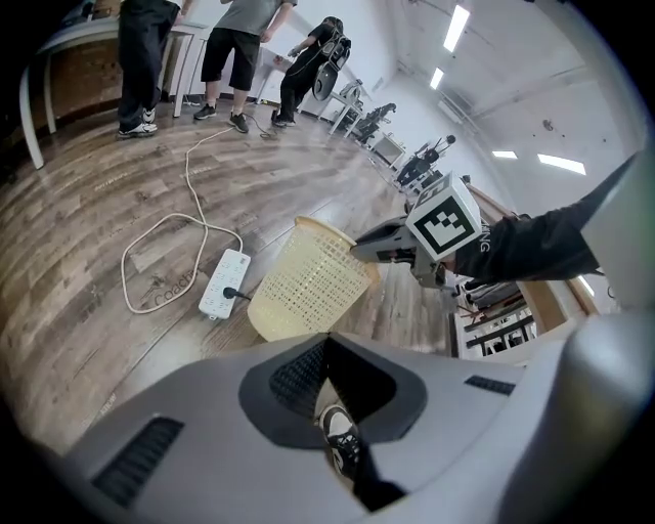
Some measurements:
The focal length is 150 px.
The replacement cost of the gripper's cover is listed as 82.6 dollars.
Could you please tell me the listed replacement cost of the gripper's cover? The listed replacement cost is 82.6 dollars.
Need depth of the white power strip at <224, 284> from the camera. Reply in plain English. From the viewpoint of this photo, the white power strip at <224, 284> is 16.1 inches away.
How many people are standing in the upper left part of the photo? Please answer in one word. Three
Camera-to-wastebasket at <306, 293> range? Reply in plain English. The photo places the wastebasket at <306, 293> at a depth of 11.3 inches.
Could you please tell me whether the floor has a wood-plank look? Yes, the floor has a wood-plank look.
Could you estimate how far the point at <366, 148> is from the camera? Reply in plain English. The photo places the point at <366, 148> at a depth of 158.1 inches.
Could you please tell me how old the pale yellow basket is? Sorry, I can't tell its age.
